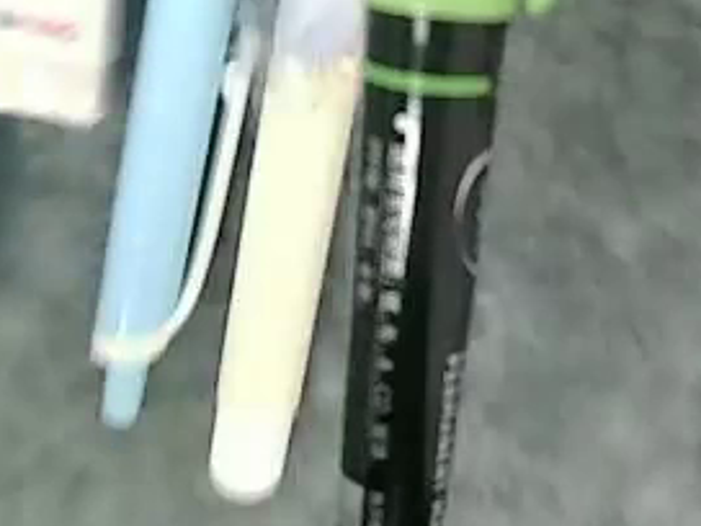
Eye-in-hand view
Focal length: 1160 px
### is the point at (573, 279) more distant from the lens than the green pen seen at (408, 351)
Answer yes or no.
Yes

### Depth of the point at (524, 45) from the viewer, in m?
0.155 m

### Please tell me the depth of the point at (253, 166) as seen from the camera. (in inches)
6.2 in

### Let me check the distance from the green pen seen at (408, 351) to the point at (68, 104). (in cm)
6.0 cm

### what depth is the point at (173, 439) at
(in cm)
17.3 cm

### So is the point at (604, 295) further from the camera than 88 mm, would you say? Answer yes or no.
Yes

